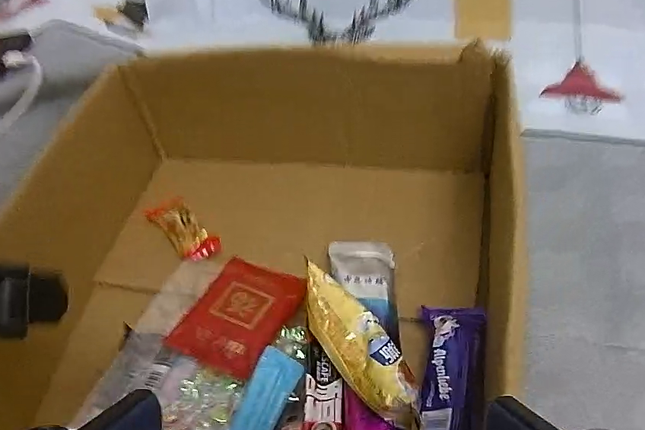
**Point to a red packet.**
(236, 313)

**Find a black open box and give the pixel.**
black open box not found

**Give the pixel coordinates of a yellow snack bag.**
(357, 344)

**Find a purple bar and give the pixel.**
(449, 390)

